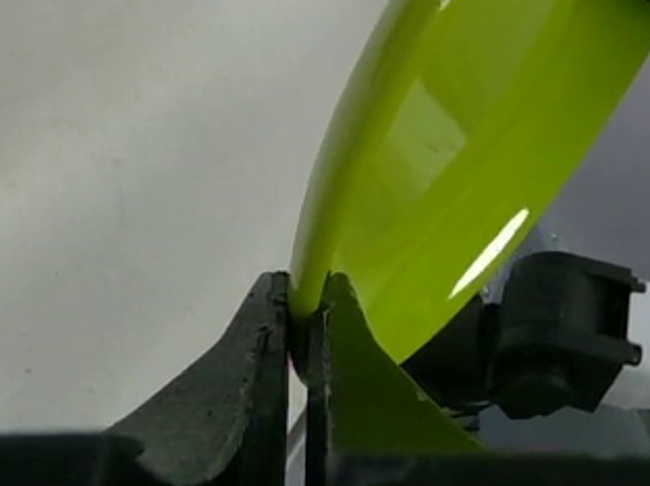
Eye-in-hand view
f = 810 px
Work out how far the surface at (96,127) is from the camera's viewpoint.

38.7 centimetres

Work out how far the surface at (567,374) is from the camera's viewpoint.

46.0 centimetres

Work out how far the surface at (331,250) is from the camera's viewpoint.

12.7 centimetres

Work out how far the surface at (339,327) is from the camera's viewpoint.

11.2 centimetres

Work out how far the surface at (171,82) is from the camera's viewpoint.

42.8 centimetres

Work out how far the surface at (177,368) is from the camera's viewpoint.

40.5 centimetres

